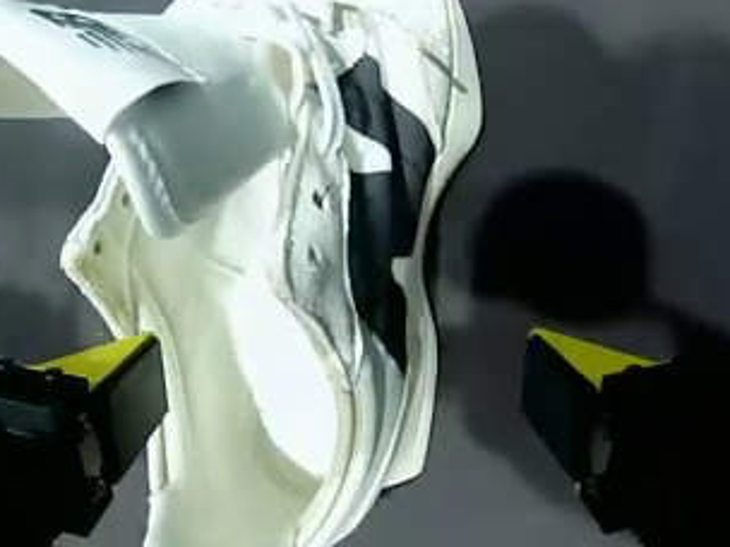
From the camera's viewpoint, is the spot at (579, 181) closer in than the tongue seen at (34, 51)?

No.

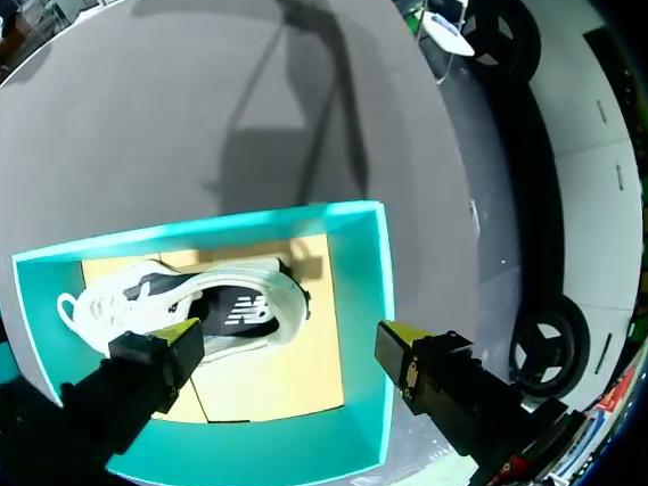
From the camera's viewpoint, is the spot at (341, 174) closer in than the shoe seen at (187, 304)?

No.

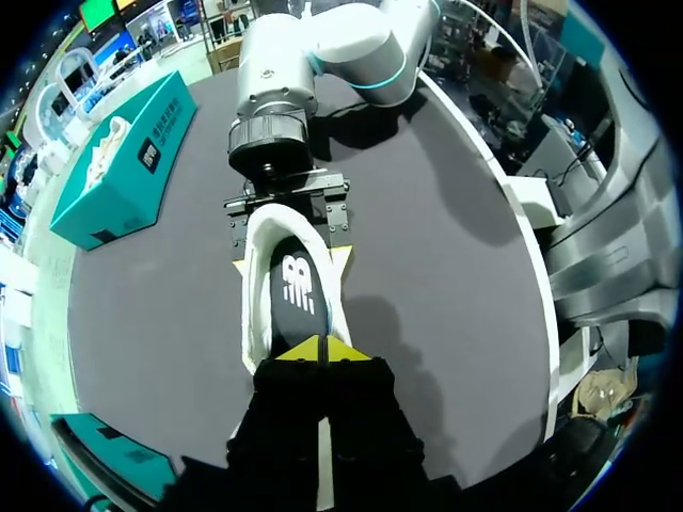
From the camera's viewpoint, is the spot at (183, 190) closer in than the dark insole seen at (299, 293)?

No.

